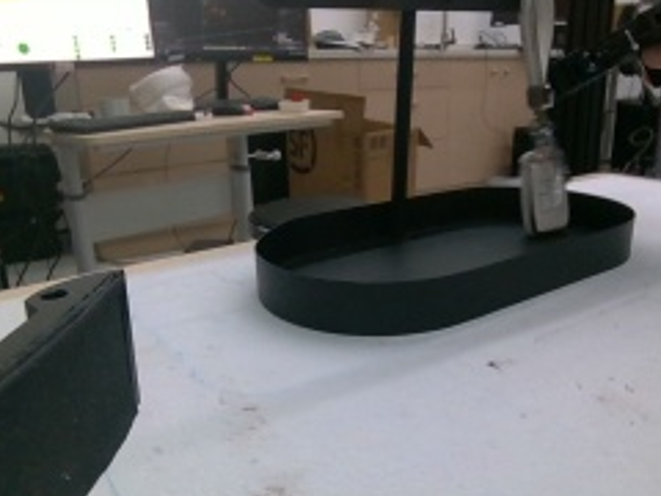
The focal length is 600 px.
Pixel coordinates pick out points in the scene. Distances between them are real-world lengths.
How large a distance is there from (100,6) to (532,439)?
1.683 meters

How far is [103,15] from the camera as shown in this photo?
5.259 feet

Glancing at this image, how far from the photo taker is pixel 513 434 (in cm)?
22.7

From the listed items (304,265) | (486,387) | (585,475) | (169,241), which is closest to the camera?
(585,475)

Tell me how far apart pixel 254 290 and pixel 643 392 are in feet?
0.756

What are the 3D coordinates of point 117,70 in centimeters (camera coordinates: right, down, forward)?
(-69.8, -58.1, 199.5)

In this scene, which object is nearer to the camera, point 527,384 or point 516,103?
point 527,384

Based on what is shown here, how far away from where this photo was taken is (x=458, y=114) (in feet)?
9.737

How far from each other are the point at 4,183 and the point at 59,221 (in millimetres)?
238

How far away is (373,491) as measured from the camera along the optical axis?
0.651 ft

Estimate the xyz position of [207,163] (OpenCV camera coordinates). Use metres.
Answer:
(-0.458, -0.314, 2.275)

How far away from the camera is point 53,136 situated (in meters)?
1.417

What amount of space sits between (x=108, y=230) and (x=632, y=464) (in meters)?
1.807

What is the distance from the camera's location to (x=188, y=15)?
5.829 ft

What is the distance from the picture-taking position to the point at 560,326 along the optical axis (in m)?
0.317

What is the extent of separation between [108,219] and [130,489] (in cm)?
173.6

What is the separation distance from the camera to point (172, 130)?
1427 mm

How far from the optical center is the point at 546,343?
29.8 cm

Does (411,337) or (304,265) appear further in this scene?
(304,265)

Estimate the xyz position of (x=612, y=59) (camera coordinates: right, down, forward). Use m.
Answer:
(0.200, -0.134, 0.421)

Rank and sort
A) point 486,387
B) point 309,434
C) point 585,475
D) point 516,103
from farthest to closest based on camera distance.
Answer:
point 516,103
point 486,387
point 309,434
point 585,475

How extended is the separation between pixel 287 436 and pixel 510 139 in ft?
10.409
